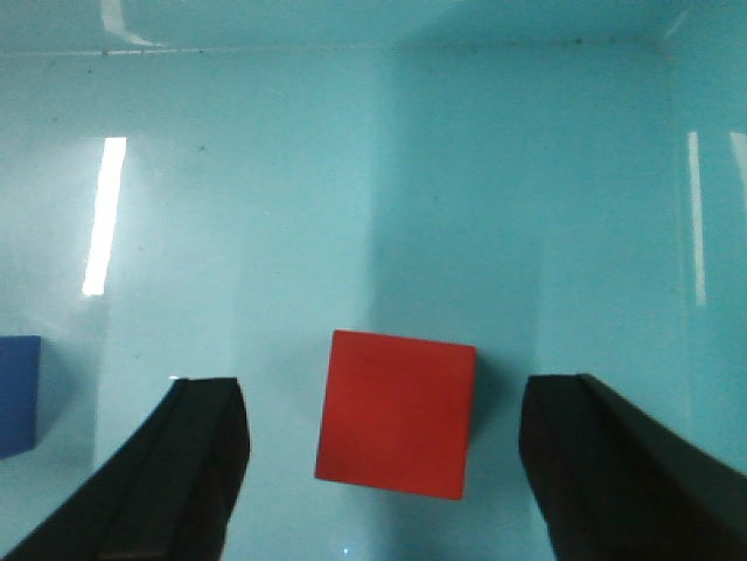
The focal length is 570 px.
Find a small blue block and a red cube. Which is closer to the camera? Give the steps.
Small blue block: pixel (18, 395), depth ≈ 17.4 cm
Red cube: pixel (396, 415), depth ≈ 13.8 cm
Compare the depths: 13.8 < 17.4
Closer: red cube
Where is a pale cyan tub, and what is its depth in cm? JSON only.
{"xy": [350, 175], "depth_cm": 18.3}
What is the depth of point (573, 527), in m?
0.08
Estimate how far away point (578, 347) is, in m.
0.17
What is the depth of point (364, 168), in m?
0.18
